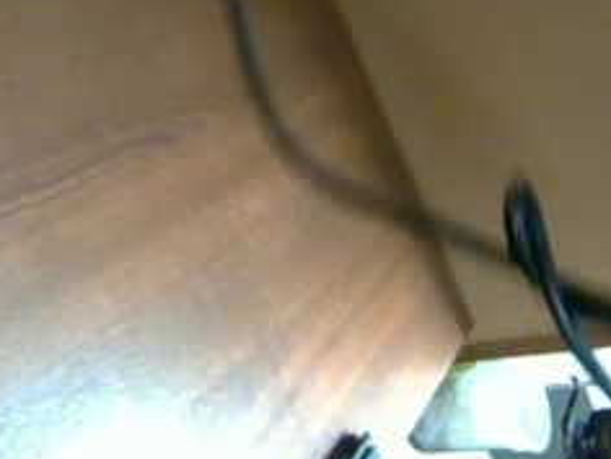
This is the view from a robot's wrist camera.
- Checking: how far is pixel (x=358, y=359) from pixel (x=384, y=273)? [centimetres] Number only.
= 12.5
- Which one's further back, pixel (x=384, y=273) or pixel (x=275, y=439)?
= pixel (x=384, y=273)
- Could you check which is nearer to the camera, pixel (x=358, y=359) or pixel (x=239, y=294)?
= pixel (x=239, y=294)
